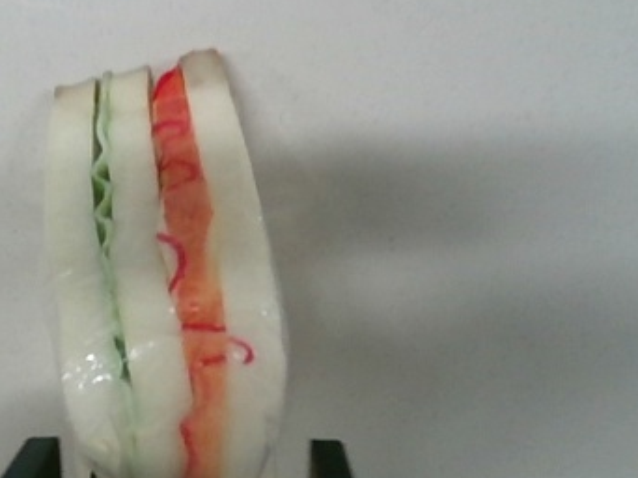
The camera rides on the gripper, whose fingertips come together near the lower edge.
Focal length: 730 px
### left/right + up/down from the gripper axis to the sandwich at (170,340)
Left: 0.002 meters and up: 0.035 meters.

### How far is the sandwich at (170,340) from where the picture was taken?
Approximately 0.145 meters.

